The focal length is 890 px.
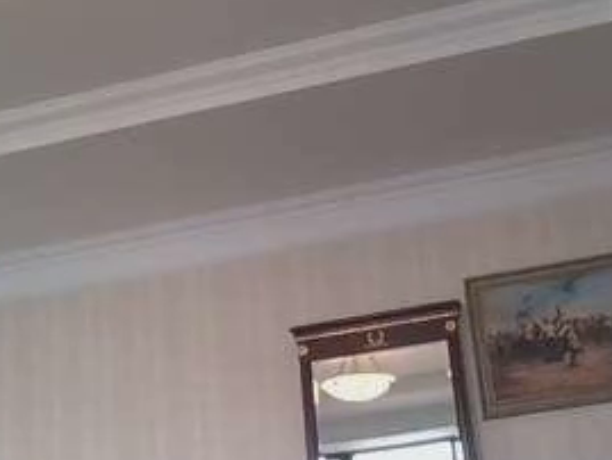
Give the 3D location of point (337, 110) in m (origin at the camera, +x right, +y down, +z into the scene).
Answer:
(0.119, -0.417, 3.220)

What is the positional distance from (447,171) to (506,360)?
83.0cm

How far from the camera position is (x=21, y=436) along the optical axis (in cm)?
401.6

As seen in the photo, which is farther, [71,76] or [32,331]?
[32,331]

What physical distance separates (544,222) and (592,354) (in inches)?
22.79

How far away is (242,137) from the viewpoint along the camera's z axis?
3.359 meters

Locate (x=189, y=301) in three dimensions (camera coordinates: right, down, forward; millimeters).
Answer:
(-500, 320, 3971)

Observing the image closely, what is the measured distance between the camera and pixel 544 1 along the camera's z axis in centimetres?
281.1

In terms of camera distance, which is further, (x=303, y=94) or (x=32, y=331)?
(x=32, y=331)

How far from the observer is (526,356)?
3.431m

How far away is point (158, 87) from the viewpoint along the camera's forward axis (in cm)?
317.1

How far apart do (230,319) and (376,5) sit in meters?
1.594

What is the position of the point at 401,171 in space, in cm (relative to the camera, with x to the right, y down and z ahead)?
(40.0, -23.5, 371.5)

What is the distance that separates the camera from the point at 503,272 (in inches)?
140.29

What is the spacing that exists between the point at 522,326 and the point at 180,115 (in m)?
1.525

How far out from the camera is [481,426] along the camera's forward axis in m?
3.405

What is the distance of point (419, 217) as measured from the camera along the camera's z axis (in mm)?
3762

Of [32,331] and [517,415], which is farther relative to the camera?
[32,331]

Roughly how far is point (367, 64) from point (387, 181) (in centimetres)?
89.5

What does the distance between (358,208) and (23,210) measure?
1377 millimetres

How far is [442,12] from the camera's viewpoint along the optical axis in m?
2.881
